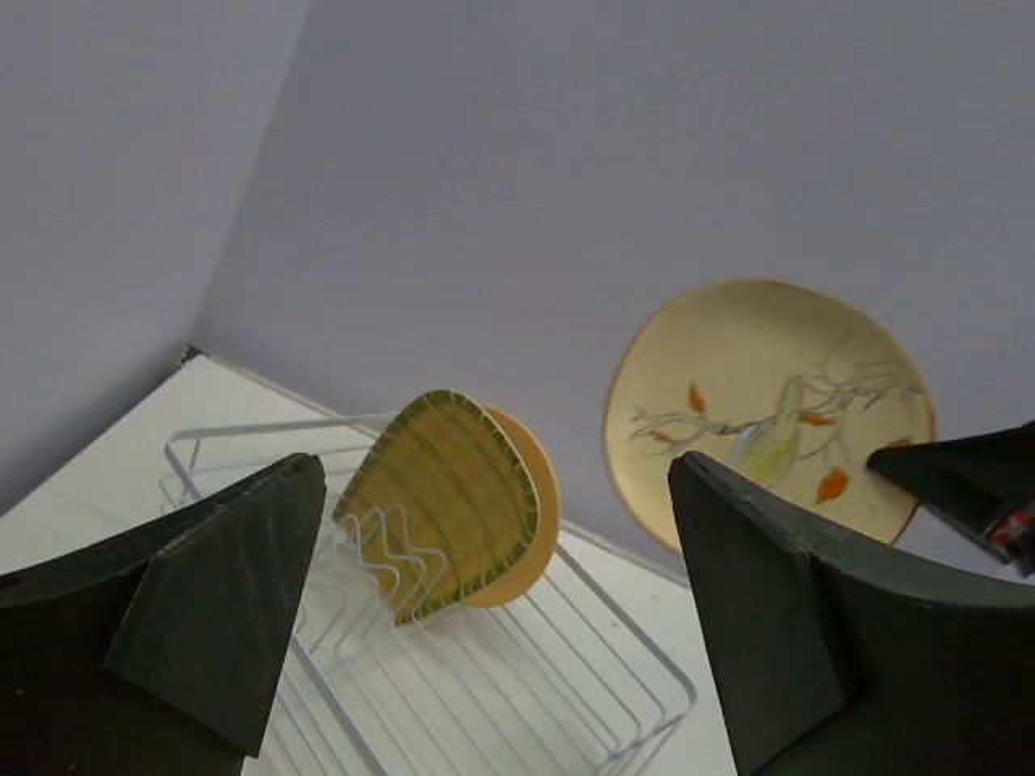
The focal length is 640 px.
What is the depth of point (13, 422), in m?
0.474
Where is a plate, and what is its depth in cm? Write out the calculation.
Location: (767, 375)
Opposite edges: (606, 419), (932, 406)
Apparent span = sqrt((932 - 606)^2 + (419 - 406)^2) = 326 px
Actual span: about 19.8 cm
Distance from the camera = focal length * actual span / apparent span = 640 * 19.8 / 326 = 38.9 cm
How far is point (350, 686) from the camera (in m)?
0.505
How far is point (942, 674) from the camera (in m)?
0.056
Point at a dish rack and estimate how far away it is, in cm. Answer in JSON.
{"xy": [540, 686], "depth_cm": 61.7}
